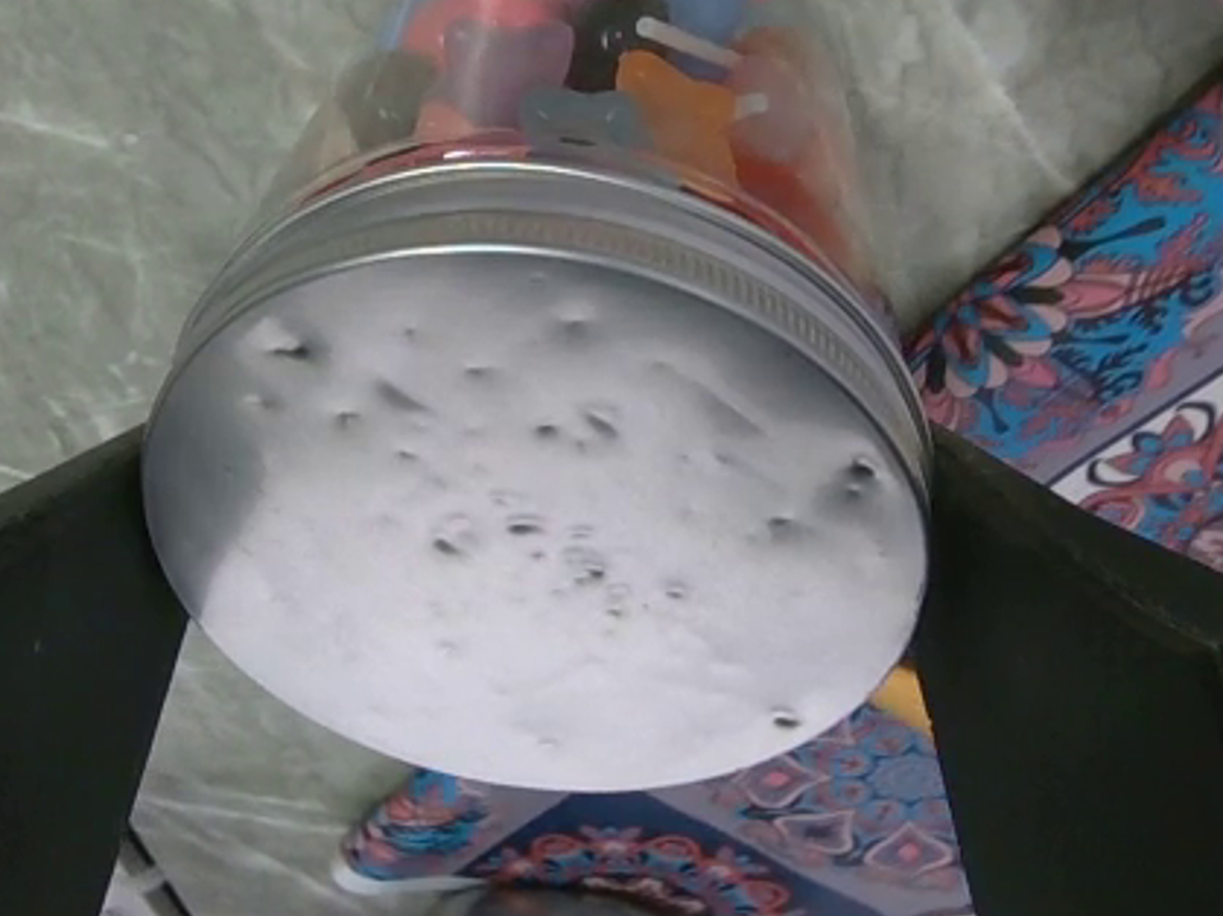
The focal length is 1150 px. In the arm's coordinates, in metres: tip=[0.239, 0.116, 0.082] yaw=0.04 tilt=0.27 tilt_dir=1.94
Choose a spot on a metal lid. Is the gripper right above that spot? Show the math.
Metal lid: pixel (538, 465)
Spot straight below the gripper: (542, 442)
Gap right in the picture ≈ 0.005 m
Gap up in the picture ≈ 0.024 m
Picture right, in the arm's axes = (cos(yaw), sin(yaw)) = (cos(0.04), sin(0.04)) = (0.999, 0.040)
Picture up, in the arm's axes = (-sin(yaw), cos(yaw)) = (-0.040, 0.999)
Move = gap right * picture right + gap up * picture up = 0.005 * (0.999, 0.040) + 0.024 * (-0.040, 0.999) = (0.004, 0.024) m
Target = tip + move = (0.239, 0.116) + (0.004, 0.024) = (0.243, 0.140) m
Length of the move = sqrt(0.004^2 + 0.024^2) = 0.024 m
Lined up (within 0.02 m)? 0.024 >= 0.02, so no
